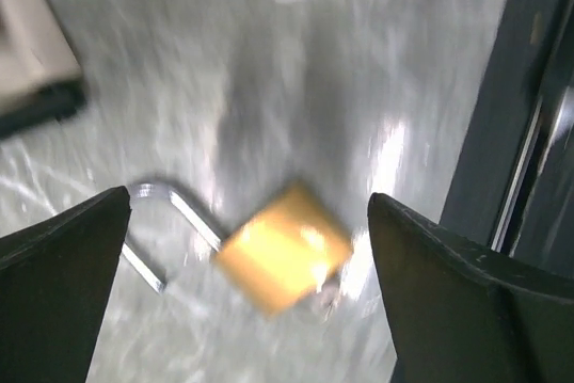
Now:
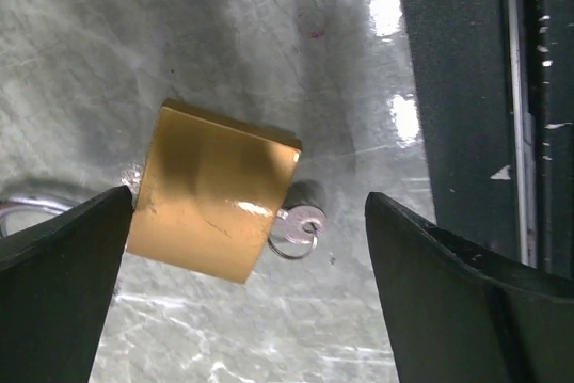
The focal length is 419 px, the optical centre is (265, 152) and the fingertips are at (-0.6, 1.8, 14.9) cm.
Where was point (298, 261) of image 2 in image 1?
[303, 326]
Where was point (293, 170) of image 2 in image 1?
[339, 264]
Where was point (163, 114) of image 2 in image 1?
[292, 192]
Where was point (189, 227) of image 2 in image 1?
[260, 263]
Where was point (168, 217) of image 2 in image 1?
[250, 250]
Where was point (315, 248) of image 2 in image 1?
[319, 321]
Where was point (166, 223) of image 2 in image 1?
[246, 253]
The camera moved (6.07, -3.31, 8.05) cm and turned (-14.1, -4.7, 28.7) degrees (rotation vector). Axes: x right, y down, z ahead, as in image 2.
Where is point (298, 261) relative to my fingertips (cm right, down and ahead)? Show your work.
Same point in image 1: (303, 326)
Lens distortion: small
With the camera's turn undone = (303, 326) rotated by (14.1, 4.7, -28.7) degrees = (385, 175)
Parallax in x = 385 - 298 = 87 px
Pixels from centre = 385 - 265 = 120 px
Depth = (focal length * move right - pixels from centre * move ahead) / parallax = (419 * 6.07 - 120 * 8.05) / 87 = (2543.33 - 966) / 87 = 1577.33 / 87 = 18.1 cm
Right of the camera = (x - centre x) * depth / focal length = (298 - 265) * 18.1 / 419 = 1.4 cm
Down from the camera = (y - centre y) * depth / focal length = (261 - 152) * 18.1 / 419 = 4.7 cm
From the fingertips = (right, down, depth) - fingertips = (1.4, 4.7, 18.1) - (-0.6, 1.8, 14.9) = (2.0, 2.9, 3.2) cm
Between the fingers? no
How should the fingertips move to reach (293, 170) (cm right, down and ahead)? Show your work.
Same point in image 1: (339, 264)
Lens distortion: small
With the camera's turn undone = (339, 264) rotated by (14.1, 4.7, -28.7) degrees = (391, 106)
Parallax in x = 391 - 293 = 98 px
Pixels from centre = 391 - 265 = 126 px
Depth = (focal length * move right - pixels from centre * move ahead) / parallax = (419 * 6.07 - 126 * 8.05) / 98 = (2543.33 - 1014.3) / 98 = 1529.03 / 98 = 15.6 cm
Right of the camera = (x - centre x) * depth / focal length = (293 - 265) * 15.6 / 419 = 1.0 cm
Down from the camera = (y - centre y) * depth / focal length = (170 - 152) * 15.6 / 419 = 0.7 cm
From the fingertips = (right, down, depth) - fingertips = (1.0, 0.7, 15.6) - (-0.6, 1.8, 14.9) = (1.6, -1.1, 0.7) cm
Between the fingers? maybe
